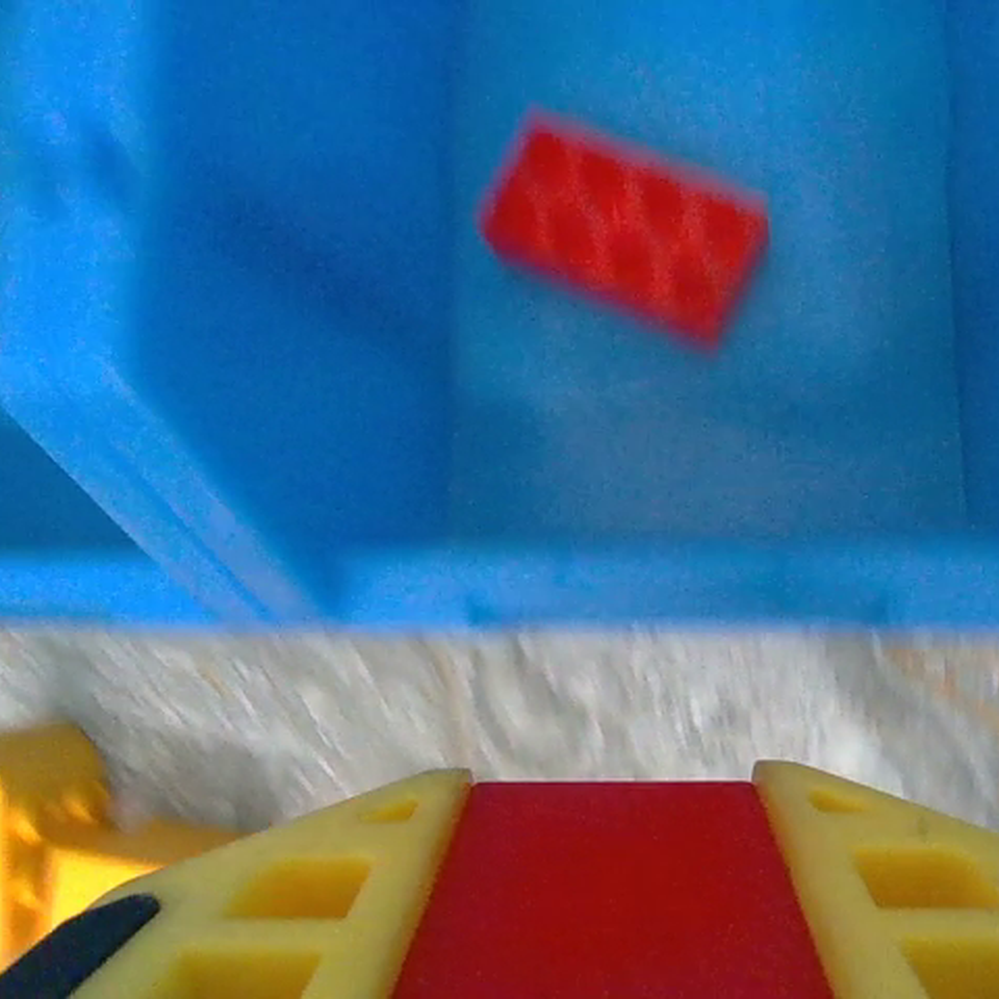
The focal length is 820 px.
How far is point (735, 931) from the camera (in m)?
0.065
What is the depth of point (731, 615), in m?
0.143
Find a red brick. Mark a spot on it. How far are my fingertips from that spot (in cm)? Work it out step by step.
Where the fingertips would meet: pixel (613, 808), depth ≈ 9.3 cm
Red brick: pixel (615, 887), depth ≈ 7.1 cm
Ahead = object depth - fingertip depth = 7.1 - 9.3 = -2.2 cm
Right of the fingertips ≈ 0.0 cm
Down from the fingertips ≈ -0.2 cm
Distance = √(ahead² + right² + down²) = √((-2.2)² + 0.0² + (-0.2)²) = 2.2 cm
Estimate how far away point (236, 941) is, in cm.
5.8
